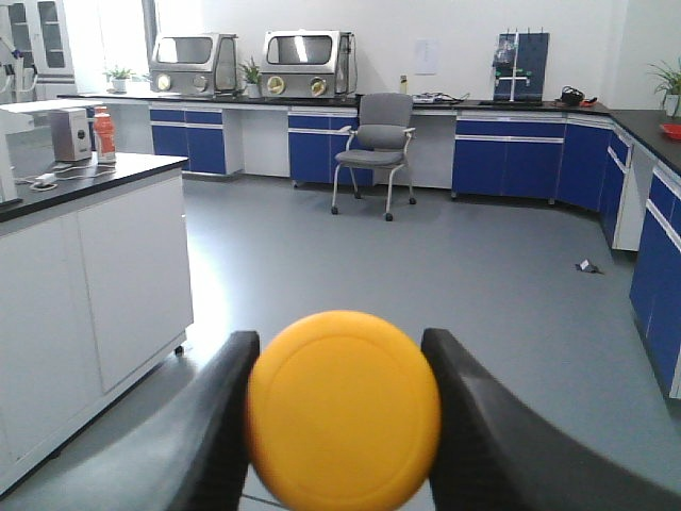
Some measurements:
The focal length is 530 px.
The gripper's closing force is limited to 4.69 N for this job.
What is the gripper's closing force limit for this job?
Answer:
The closing force limit is 4.69 N.
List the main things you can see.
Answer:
I can see a round orange object, black gripper fingers, a grey chair, counters with blue and white cabinets, two silver machines, potted plants and a reddish-orange bottle.
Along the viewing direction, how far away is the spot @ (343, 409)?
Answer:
0.3 feet
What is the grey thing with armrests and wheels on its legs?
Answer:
An office chair.
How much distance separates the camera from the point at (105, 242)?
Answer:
5.7 feet
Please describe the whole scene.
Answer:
This is a bright, lab-like room with a grey floor and dark-topped counters along the walls, many with blue cabinet doors. A chair stands by the back counter, where two silver machines and some potted plants sit. In the foreground, black gripper fingers hold or frame a round orange object.
